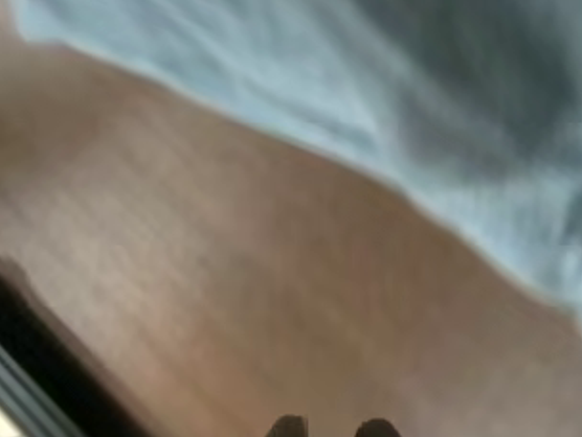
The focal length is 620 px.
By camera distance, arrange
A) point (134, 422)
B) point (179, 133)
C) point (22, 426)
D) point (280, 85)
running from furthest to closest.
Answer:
point (22, 426), point (134, 422), point (179, 133), point (280, 85)

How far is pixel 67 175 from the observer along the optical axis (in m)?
0.254

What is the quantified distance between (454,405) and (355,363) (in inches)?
1.34

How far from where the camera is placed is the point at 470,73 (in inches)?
5.77

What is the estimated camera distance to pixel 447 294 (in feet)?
0.547

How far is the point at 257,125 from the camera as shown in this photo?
0.607 ft

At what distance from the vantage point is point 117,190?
238 mm

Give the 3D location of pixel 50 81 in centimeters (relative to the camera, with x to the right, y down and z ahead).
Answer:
(-8.9, -5.1, 23.7)

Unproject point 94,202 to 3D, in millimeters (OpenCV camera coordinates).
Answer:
(-77, -6, 250)

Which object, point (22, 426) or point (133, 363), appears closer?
point (133, 363)

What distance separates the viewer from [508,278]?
0.154 metres

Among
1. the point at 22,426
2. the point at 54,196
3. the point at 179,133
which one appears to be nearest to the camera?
the point at 179,133

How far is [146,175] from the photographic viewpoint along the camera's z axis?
22.5cm

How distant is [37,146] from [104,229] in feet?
0.145

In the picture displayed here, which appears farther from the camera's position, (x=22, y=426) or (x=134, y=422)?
(x=22, y=426)

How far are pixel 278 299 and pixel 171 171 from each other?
0.057 metres

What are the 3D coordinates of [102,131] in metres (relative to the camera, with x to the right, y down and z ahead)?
(-0.068, -0.032, 0.230)

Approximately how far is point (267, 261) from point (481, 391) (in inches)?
3.05

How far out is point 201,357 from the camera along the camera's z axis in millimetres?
248

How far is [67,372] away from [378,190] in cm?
22.0

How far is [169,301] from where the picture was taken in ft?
0.806

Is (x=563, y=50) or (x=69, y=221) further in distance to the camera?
(x=69, y=221)
